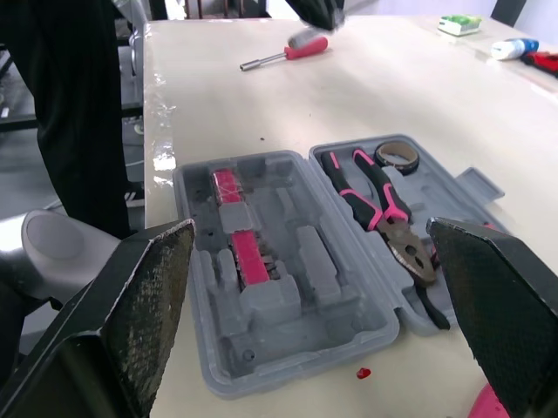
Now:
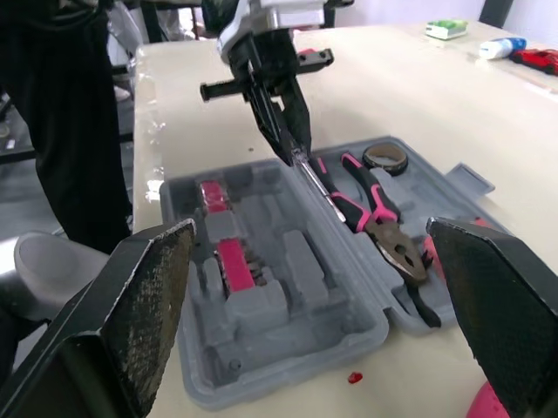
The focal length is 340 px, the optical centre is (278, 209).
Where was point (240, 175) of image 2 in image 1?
[253, 165]
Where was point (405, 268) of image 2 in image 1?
[415, 269]
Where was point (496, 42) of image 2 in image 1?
[509, 42]
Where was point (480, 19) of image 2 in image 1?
[492, 16]
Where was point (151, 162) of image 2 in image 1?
[161, 146]
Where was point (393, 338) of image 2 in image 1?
[402, 337]
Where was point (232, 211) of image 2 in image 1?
[245, 202]
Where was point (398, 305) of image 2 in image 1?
[408, 305]
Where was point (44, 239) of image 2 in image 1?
[51, 218]
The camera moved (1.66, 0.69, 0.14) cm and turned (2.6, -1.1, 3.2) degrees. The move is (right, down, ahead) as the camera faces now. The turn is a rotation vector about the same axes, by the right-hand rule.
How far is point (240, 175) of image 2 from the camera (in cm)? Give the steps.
Same point in image 1: (253, 165)
Lens distortion: small
Without the rotation = (253, 165) rotated by (-2.6, 1.1, -3.2) degrees = (258, 182)
Shift in x = 258 - 240 = 18 px
Pixels from centre = 258 - 278 = -20 px
Depth = (focal length · move right - pixels from centre · move ahead) / shift = (340 · 1.66 - (-20) · 0.14) / 18 = (564.4 - (-2.8)) / 18 = 567.2 / 18 = 31.5 cm
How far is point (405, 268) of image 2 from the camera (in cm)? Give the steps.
Same point in image 1: (415, 269)
Lens distortion: small
Without the rotation = (415, 269) rotated by (-2.6, 1.1, -3.2) degrees = (428, 278)
Shift in x = 428 - 405 = 23 px
Pixels from centre = 428 - 278 = 150 px
Depth = (focal length · move right - pixels from centre · move ahead) / shift = (340 · 1.66 - 150 · 0.14) / 23 = (564.4 - 21) / 23 = 543.4 / 23 = 23.6 cm
